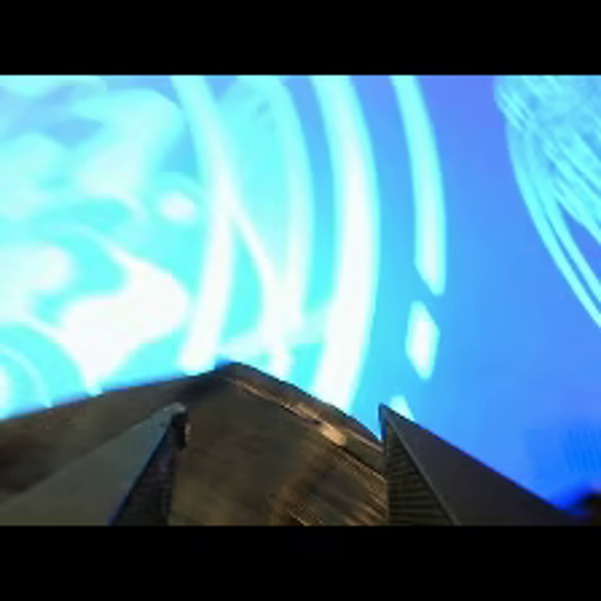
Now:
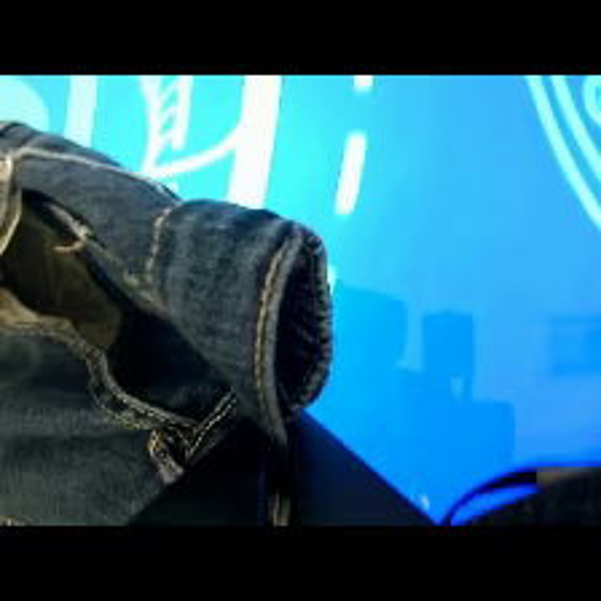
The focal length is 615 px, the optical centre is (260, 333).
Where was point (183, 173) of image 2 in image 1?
[300, 296]
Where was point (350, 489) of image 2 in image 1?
on the gripper
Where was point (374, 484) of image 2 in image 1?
on the gripper
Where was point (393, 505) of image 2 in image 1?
on the gripper
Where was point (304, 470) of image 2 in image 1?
on the gripper
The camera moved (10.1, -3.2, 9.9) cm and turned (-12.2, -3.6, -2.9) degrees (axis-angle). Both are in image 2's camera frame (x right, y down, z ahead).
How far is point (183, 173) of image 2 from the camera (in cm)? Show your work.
Match in image 1: (300, 296)
Lens distortion: small
With the camera's turn undone = (300, 296) rotated by (12.2, 3.6, 2.9) degrees = (347, 163)
Disparity in x = 347 - 183 = 164 px
Pixels from centre = 347 - 260 = 87 px
Depth = (focal length * move right - pixels from centre * move ahead) / disparity = (615 * 10.1 - 87 * 9.9) / 164 = (6211.5 - 861.3) / 164 = 5350.2 / 164 = 32.6 cm
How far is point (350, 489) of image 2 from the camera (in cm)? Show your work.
Match in image 1: it moves with the camera, so can't triangulate
Depth by eye: about 11.2 cm
